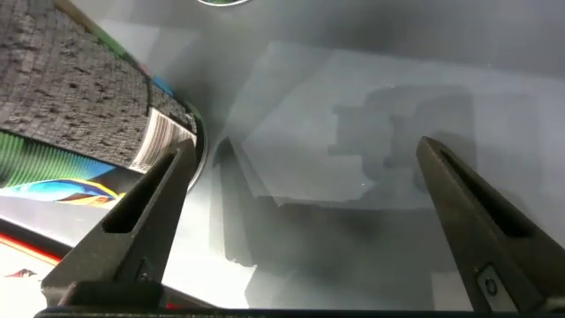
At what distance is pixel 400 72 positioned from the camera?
0.143m

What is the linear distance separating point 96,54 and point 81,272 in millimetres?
66

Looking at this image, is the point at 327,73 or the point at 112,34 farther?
the point at 112,34

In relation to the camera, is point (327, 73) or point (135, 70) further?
point (327, 73)

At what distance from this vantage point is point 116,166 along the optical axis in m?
0.104

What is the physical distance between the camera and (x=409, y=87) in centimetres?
14.0

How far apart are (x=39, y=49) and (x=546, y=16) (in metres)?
0.202

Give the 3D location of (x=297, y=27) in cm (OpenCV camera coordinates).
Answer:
(0.9, -7.3, 16.1)

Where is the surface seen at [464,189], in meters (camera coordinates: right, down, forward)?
(0.057, 0.009, 0.089)

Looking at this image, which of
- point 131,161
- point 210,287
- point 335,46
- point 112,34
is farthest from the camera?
point 112,34

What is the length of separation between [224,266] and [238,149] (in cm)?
5.6

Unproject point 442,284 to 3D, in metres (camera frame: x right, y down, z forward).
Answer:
(0.063, 0.049, 0.114)

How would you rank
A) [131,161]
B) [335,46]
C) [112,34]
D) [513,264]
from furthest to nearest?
[112,34] → [335,46] → [131,161] → [513,264]

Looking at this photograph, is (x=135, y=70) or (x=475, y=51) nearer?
(x=135, y=70)

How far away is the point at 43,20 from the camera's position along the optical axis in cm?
7.5

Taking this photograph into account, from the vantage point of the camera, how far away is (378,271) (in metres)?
0.119

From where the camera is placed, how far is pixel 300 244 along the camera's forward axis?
12.8 cm

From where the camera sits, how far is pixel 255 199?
0.138m

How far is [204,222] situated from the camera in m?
0.141

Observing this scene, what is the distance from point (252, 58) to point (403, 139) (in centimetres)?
9.0

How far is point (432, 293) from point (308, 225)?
0.180 feet

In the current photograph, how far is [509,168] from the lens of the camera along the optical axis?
0.122 meters

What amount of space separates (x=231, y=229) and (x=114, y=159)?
5.9 centimetres
